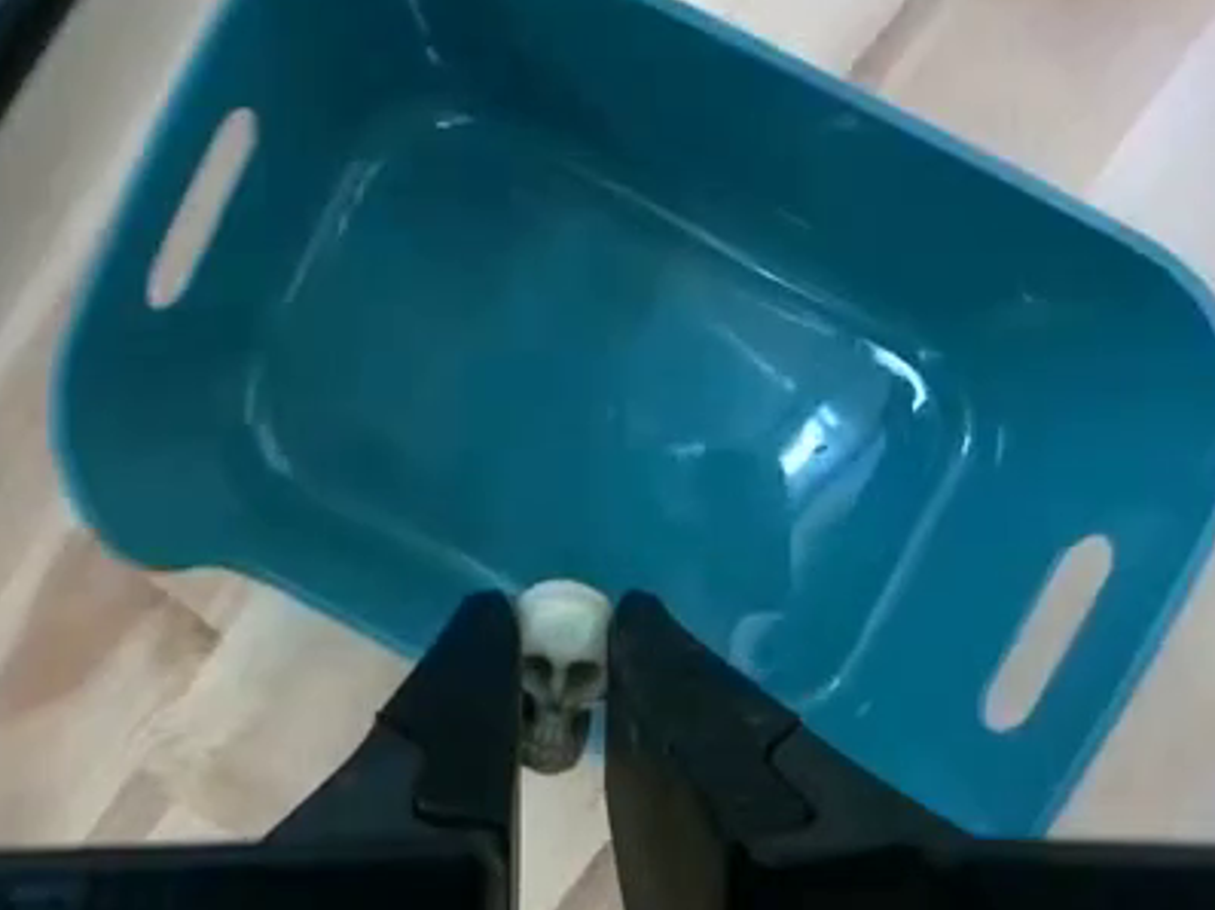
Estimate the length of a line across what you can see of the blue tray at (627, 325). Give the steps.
Actual span ≈ 15.5 cm
Opposite edges: (141, 166), (1179, 595)
Span in the image = √((1179 − 141)² + (595 − 166)²) = 1123 px
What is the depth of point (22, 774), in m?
0.205
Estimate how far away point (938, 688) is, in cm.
16.7
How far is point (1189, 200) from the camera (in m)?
0.186
